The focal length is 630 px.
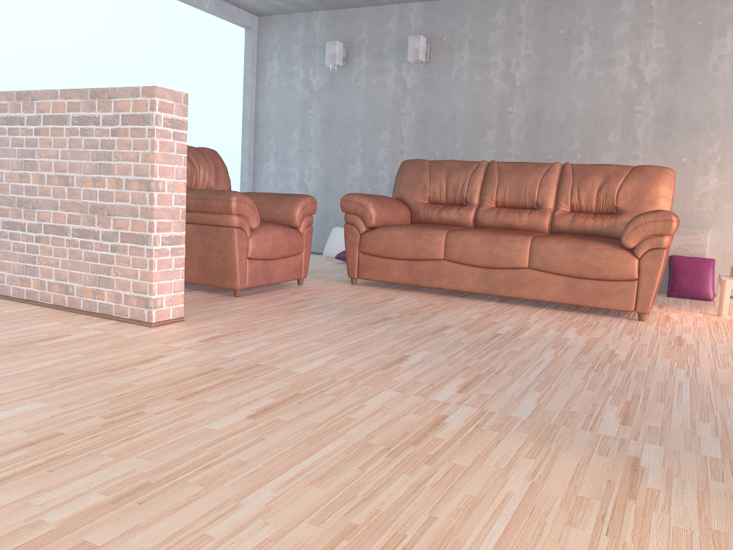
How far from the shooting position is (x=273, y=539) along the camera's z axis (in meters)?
1.17

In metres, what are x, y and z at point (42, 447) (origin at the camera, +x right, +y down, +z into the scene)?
(-0.77, 0.41, 1.51)

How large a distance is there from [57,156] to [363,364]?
183 cm

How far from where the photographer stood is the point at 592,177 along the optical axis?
14.6 feet

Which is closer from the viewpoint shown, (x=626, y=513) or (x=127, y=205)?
(x=626, y=513)

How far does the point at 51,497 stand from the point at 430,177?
405 cm

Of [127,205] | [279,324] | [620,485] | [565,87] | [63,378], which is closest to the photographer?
[620,485]

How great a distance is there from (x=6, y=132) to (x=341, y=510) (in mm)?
2852

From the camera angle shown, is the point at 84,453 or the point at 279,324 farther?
the point at 279,324

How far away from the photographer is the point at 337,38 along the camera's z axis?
246 inches

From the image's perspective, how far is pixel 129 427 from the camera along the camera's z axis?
1.67m

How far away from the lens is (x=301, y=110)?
6.64 m

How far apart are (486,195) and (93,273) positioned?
2.87m

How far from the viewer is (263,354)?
250 centimetres

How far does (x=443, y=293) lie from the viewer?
14.3 feet

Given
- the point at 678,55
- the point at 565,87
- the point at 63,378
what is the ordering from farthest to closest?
1. the point at 565,87
2. the point at 678,55
3. the point at 63,378

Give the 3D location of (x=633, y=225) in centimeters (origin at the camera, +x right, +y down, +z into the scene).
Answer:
(155, -28, 367)

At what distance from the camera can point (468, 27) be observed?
5770mm

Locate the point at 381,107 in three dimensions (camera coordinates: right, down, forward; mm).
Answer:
(144, -1640, 6227)

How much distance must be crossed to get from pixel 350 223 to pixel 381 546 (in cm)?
346

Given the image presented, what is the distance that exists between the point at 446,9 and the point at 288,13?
68.2 inches

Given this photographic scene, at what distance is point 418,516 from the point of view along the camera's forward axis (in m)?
1.29

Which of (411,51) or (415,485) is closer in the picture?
(415,485)
